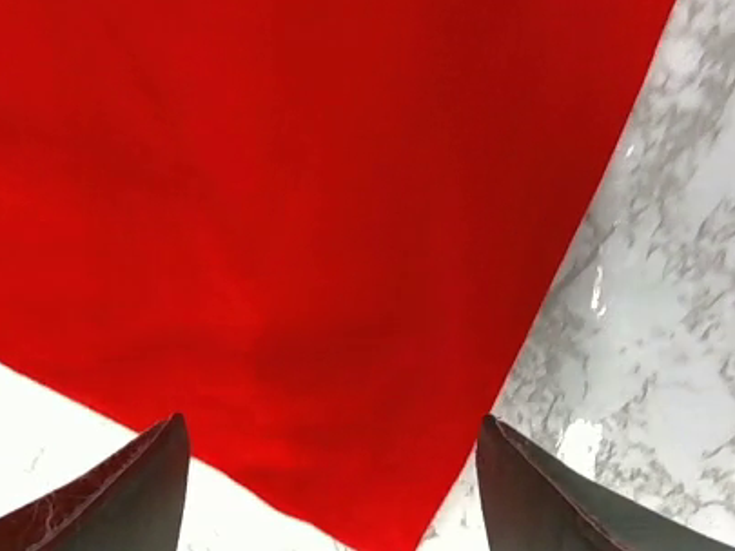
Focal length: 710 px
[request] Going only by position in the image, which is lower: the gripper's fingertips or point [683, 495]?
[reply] Point [683, 495] is lower in the image.
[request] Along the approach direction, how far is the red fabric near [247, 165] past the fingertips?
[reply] Along the gripper's pointing direction, the red fabric near [247, 165] lies ahead of the fingertips by 5.5 cm.
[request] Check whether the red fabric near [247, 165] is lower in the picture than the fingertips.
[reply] No.
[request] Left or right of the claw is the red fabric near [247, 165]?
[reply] From the hand's current position, the red fabric near [247, 165] is to the left.
